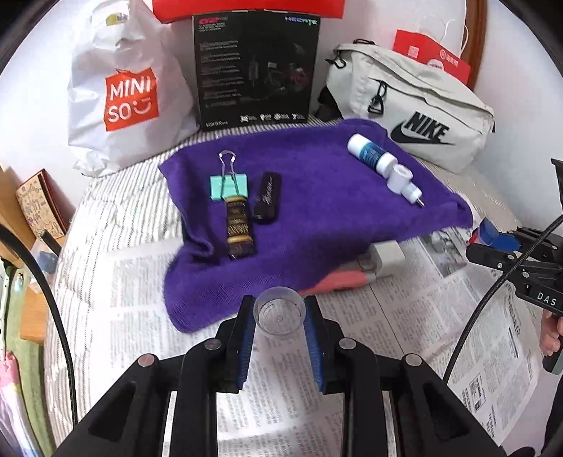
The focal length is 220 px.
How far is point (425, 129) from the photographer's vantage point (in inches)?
12.65

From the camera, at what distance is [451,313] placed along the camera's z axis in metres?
0.17

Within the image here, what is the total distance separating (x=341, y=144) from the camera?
0.34 metres

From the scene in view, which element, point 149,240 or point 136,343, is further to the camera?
point 149,240

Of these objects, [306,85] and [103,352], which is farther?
[306,85]

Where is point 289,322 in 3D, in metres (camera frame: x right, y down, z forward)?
(0.005, 0.052, 0.115)

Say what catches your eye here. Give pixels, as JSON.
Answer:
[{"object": "clear cup", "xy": [279, 314]}]

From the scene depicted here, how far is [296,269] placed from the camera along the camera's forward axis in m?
0.17

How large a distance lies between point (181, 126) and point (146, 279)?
276 mm

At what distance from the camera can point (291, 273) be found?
167mm

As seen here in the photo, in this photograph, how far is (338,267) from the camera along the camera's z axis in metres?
0.19

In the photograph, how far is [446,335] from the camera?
0.497 ft

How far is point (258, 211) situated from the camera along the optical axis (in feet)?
0.73

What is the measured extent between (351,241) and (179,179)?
18.9 cm

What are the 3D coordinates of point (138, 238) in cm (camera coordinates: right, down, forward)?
(-16.2, 0.9, 21.5)

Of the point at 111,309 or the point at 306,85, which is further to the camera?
the point at 306,85

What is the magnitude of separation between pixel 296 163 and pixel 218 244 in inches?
6.57

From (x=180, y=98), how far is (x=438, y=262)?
0.43 metres
